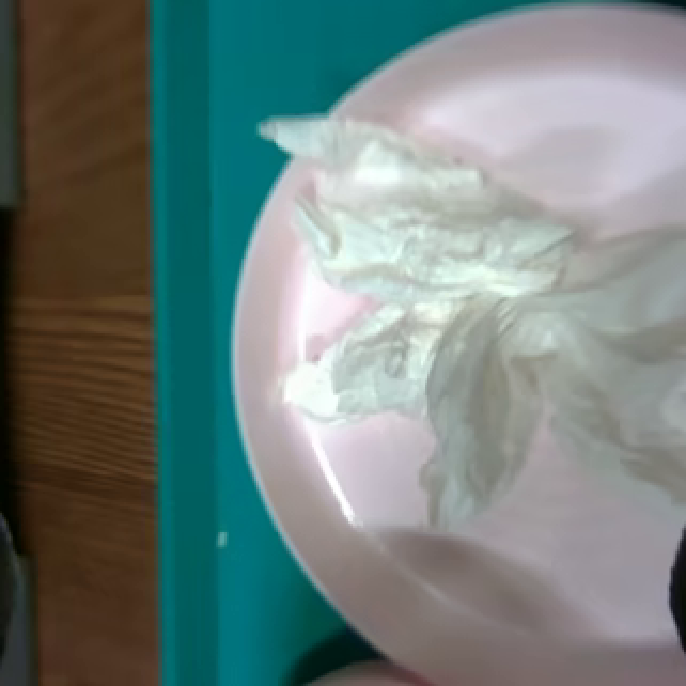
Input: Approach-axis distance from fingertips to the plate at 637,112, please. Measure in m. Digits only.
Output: 0.112
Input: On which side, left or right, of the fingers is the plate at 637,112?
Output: right
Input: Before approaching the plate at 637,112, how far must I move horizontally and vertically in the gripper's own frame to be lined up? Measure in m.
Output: right: 0.077; up: 0.041
